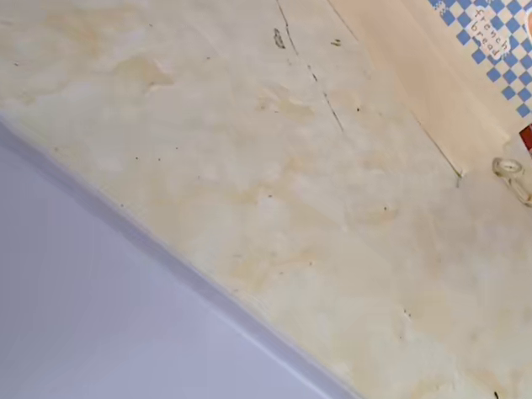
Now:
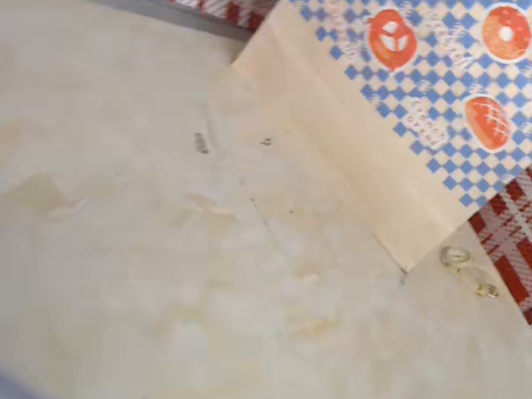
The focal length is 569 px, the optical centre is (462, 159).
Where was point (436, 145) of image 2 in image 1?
[498, 54]
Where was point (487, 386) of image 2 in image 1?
[531, 287]
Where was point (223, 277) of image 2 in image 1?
[298, 161]
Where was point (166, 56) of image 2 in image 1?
out of view
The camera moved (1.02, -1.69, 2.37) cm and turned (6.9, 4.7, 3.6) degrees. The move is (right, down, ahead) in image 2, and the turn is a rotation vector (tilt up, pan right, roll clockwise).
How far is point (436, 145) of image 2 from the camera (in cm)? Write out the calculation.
Match in image 1: (498, 54)
Lens distortion: small, but non-square pixels can throw off triangulation
Estimated depth ≈ 55.2 cm
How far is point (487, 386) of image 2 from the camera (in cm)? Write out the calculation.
Match in image 1: (531, 287)
Lens distortion: small, but non-square pixels can throw off triangulation
Estimated depth ≈ 59.5 cm
